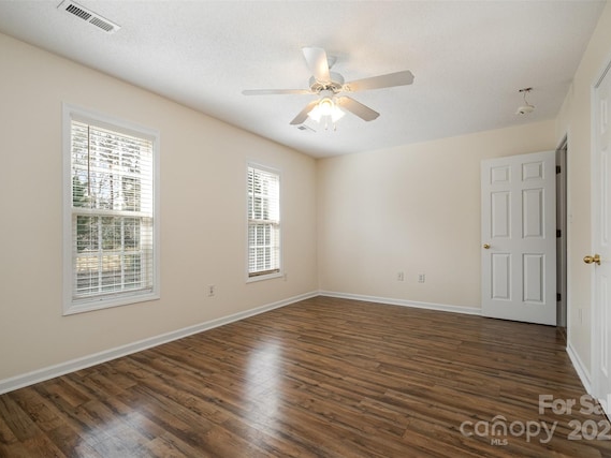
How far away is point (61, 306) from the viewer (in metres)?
2.58

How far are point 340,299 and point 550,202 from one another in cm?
337

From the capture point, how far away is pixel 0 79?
230 cm

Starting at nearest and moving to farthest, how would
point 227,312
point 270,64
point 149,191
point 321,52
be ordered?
point 321,52, point 270,64, point 149,191, point 227,312

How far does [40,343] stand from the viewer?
246 cm

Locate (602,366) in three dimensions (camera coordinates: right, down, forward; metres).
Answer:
(1.97, 0.91, 2.04)

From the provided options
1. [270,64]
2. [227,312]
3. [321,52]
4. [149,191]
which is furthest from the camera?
[227,312]

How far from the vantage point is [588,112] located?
2.34m

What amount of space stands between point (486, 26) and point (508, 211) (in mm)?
2724

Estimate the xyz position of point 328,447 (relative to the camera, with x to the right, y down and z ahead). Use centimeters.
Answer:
(12, 119, 167)

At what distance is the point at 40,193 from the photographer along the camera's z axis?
248cm

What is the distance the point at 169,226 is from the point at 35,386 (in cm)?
171

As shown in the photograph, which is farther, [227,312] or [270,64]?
[227,312]

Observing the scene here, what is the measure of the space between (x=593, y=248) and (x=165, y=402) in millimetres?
3166

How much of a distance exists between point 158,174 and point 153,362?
6.17 feet

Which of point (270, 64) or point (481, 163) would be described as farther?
point (481, 163)

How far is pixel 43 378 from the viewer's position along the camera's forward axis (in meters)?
2.46

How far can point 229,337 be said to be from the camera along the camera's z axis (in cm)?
350

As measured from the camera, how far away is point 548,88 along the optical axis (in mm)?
3127

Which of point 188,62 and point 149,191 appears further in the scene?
point 149,191

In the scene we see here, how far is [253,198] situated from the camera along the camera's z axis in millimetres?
4665

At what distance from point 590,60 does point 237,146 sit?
3684mm

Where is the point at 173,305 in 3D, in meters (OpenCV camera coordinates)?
(-1.48, 0.85, 3.45)
